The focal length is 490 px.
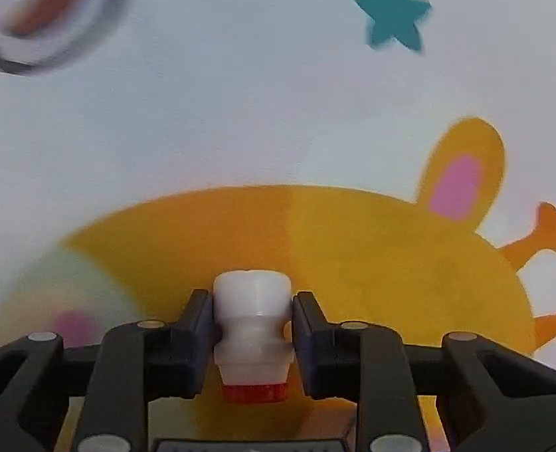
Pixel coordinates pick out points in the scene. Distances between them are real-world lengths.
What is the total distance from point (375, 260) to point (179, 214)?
84 mm

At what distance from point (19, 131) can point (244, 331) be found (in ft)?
0.417

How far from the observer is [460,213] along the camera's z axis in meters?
0.224

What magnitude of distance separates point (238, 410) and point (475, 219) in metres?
0.139

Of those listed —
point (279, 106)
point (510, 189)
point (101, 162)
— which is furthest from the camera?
point (510, 189)

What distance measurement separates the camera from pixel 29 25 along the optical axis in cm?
18.7

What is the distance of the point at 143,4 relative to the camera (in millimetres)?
200

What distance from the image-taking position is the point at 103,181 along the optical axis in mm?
189

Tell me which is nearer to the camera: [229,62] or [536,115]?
[229,62]

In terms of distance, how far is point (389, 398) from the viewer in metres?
0.075

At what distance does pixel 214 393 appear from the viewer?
0.570 feet

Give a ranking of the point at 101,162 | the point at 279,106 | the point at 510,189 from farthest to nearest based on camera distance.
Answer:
the point at 510,189
the point at 279,106
the point at 101,162

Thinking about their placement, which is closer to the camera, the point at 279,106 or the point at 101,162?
the point at 101,162

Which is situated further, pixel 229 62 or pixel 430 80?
pixel 430 80

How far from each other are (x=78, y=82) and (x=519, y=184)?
0.717 ft

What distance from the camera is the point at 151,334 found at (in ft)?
0.343

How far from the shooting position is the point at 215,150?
0.203m

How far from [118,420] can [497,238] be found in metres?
0.206

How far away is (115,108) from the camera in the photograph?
0.637 feet

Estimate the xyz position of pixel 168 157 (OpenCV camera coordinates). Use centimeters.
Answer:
(-4.5, -2.8, 19.8)

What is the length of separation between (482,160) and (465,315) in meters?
0.079

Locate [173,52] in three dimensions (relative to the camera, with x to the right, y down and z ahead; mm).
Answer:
(-45, -75, 202)

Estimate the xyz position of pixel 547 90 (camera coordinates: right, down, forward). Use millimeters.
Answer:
(158, -75, 250)
